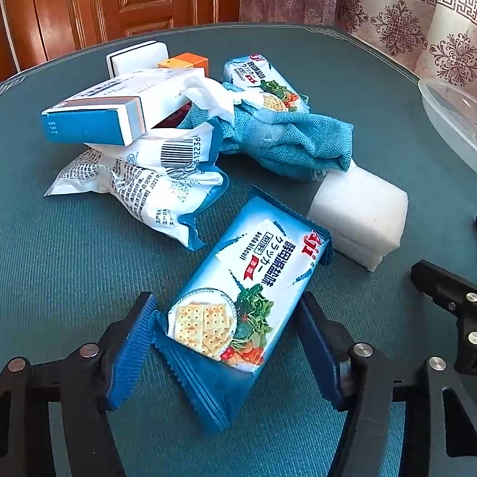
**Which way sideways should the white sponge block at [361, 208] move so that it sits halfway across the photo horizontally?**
Left.

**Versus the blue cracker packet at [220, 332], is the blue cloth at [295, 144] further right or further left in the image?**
Right.

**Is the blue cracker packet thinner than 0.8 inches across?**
Nope.

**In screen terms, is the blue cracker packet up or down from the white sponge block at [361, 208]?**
Down.

